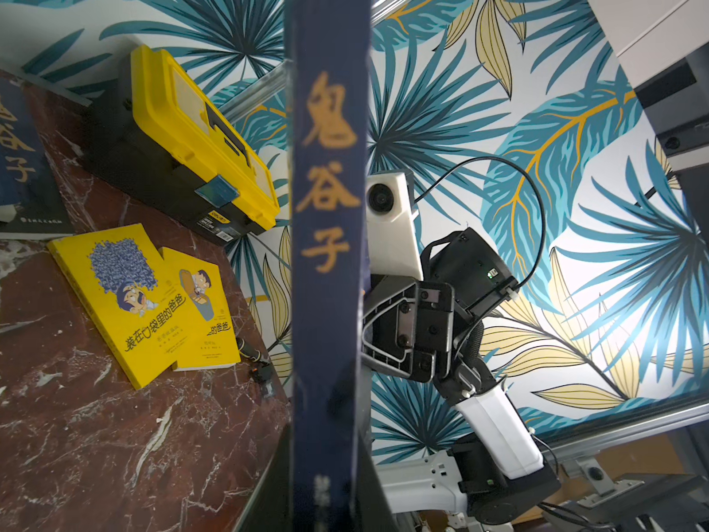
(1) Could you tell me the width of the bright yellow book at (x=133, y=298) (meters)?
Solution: 0.142 meters.
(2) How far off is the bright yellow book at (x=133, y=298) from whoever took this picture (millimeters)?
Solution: 442 millimeters.
